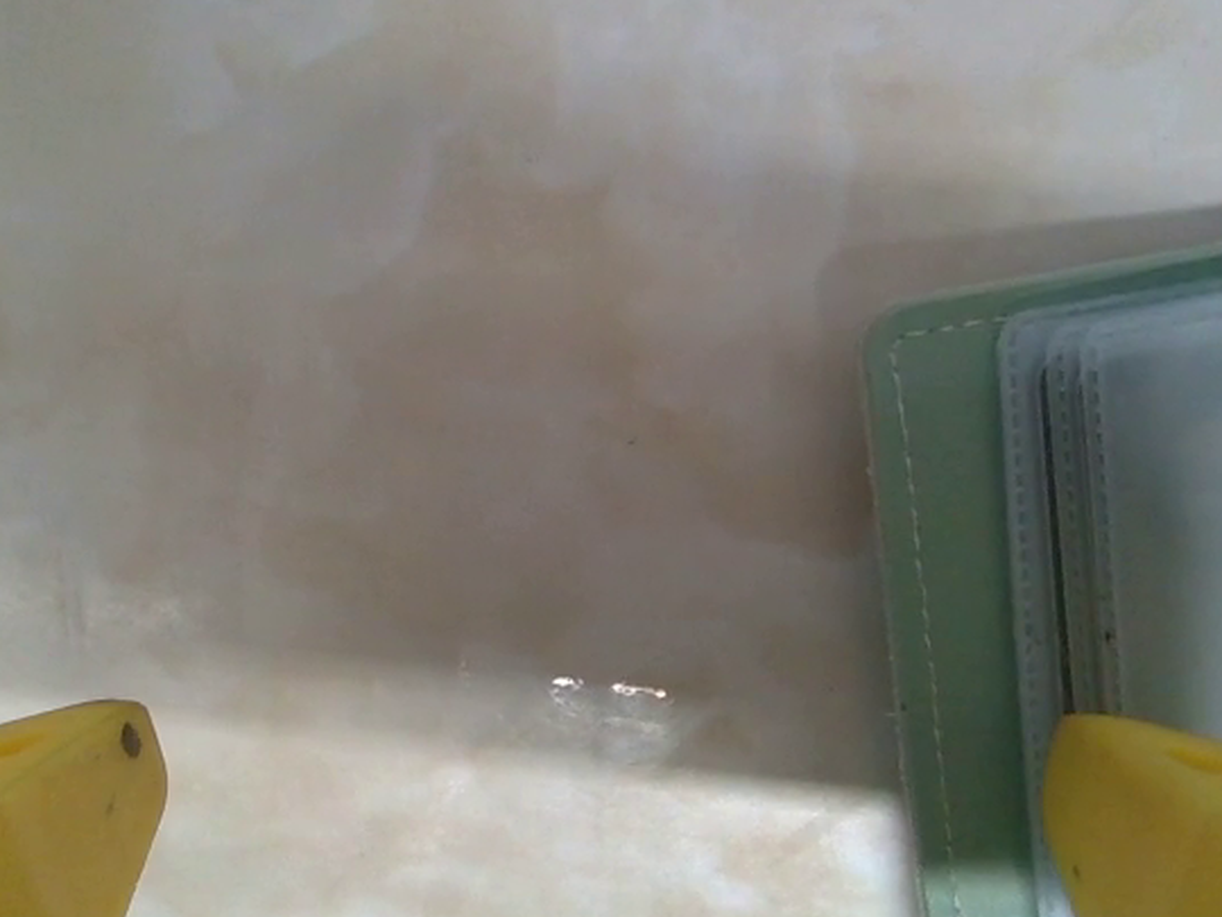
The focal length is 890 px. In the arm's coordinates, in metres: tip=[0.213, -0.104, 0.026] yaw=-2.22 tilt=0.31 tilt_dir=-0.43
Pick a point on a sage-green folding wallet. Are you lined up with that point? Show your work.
Sage-green folding wallet: at (983, 660)
Going straight down, the gripper lands at: (610, 681)
Error right in the image ≈ 0.043 m
Error up in the image ≈ 0.006 m
Image right, in the arm's axes = (cos(yaw), sin(yaw)) = (cos(-2.22), sin(-2.22)) = (-0.605, -0.797)
Image up, in the arm's axes = (-sin(yaw), cos(yaw)) = (0.797, -0.605)
Move = error right * image right + error up * image up = 0.043 * (-0.605, -0.797) + 0.006 * (0.797, -0.605) = (-0.021, -0.038) m
New position = tip + move = (0.213, -0.104) + (-0.021, -0.038) = (0.192, -0.142) m
Distance to move = sqrt((-0.021)^2 + (-0.038)^2) = 0.043 m
Lined up (within 0.02 m)? 0.043 >= 0.02, so no
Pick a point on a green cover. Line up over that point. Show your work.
Green cover: at (933, 388)
Going straight down, the gripper lands at: (610, 681)
Error right in the image ≈ 0.035 m
Error up in the image ≈ 0.038 m
Image right, in the arm's axes = (cos(yaw), sin(yaw)) = (cos(-2.22), sin(-2.22)) = (-0.605, -0.797)
Image up, in the arm's axes = (-sin(yaw), cos(yaw)) = (0.797, -0.605)
Move = error right * image right + error up * image up = 0.035 * (-0.605, -0.797) + 0.038 * (0.797, -0.605) = (0.009, -0.051) m
New position = tip + move = (0.213, -0.104) + (0.009, -0.051) = (0.222, -0.155) m
Distance to move = sqrt(0.009^2 + (-0.051)^2) = 0.052 m
Lined up to begin with (within 0.02 m)? 0.052 >= 0.02, so no
